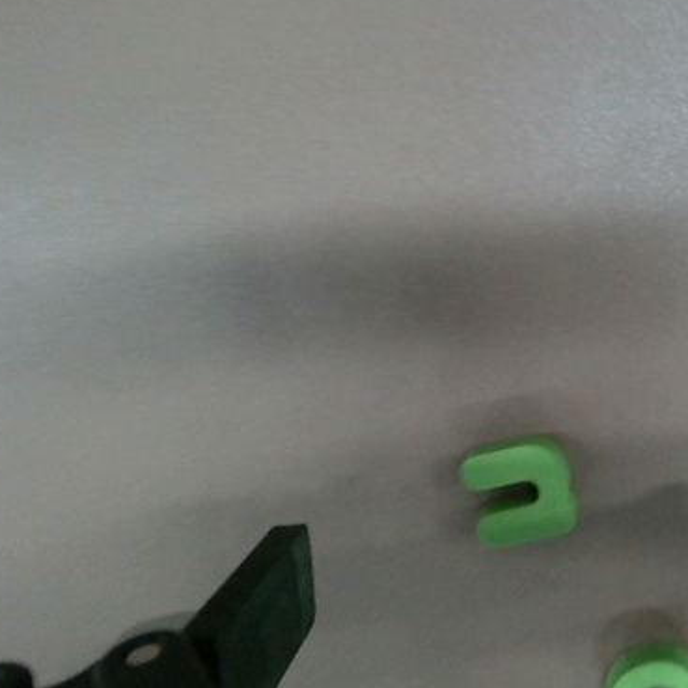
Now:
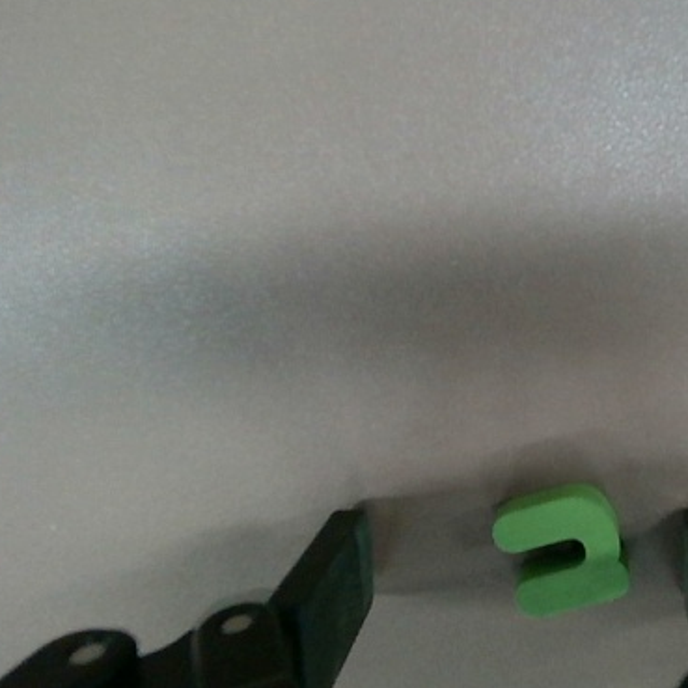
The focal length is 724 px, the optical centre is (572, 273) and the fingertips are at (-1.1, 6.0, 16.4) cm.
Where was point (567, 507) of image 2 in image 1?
[525, 453]
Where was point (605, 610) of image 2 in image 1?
[554, 542]
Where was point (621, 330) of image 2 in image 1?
[581, 306]
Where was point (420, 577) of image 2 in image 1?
[393, 512]
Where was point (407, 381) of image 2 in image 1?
[389, 346]
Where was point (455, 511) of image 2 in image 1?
[428, 455]
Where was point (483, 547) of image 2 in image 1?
[451, 485]
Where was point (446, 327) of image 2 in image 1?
[428, 297]
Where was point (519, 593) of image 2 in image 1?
[480, 526]
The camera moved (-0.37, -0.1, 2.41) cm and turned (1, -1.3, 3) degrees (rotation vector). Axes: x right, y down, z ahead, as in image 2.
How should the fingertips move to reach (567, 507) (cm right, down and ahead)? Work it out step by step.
Match in image 1: (525, 453)
Lens distortion: small
With the camera's turn undone = (525, 453) rotated by (-1, 1.3, -3) degrees = (551, 468)
Parallax in y = 468 - 507 = -39 px
Pixels from centre = 468 - 273 = 195 px
Depth = (focal length * move down - pixels from centre * move ahead) / parallax = (724 * (-0.1) - 195 * 2.41) / (-39) = (-72.4 - 469.95) / (-39) = -542.35 / (-39) = 13.9 cm
Right of the camera = (x - centre x) * depth / focal length = (567 - 572) * 13.9 / 724 = -0.1 cm
Down from the camera = (y - centre y) * depth / focal length = (507 - 273) * 13.9 / 724 = 4.5 cm
Offset = (right, down, depth) - fingertips = (-0.1, 4.5, 13.9) - (-1.1, 6.0, 16.4) = (1.0, -1.5, -2.5) cm
Would the fingertips close on that exact spot? maybe
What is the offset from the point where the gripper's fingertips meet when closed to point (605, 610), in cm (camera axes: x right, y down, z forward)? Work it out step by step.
Match in image 1: (554, 542)
Lens distortion: small
With the camera's turn undone = (554, 542) rotated by (-1, 1.3, -3) degrees = (585, 557)
Parallax in y = 557 - 610 = -53 px
Pixels from centre = 557 - 273 = 284 px
Depth = (focal length * move down - pixels from centre * move ahead) / parallax = (724 * (-0.1) - 284 * 2.41) / (-53) = (-72.4 - 684.44) / (-53) = -756.84 / (-53) = 14.3 cm
Right of the camera = (x - centre x) * depth / focal length = (605 - 572) * 14.3 / 724 = 0.7 cm
Down from the camera = (y - centre y) * depth / focal length = (610 - 273) * 14.3 / 724 = 6.7 cm
Offset = (right, down, depth) - fingertips = (0.7, 6.7, 14.3) - (-1.1, 6.0, 16.4) = (1.8, 0.7, -2.1) cm
Would the fingertips close on that exact spot? yes
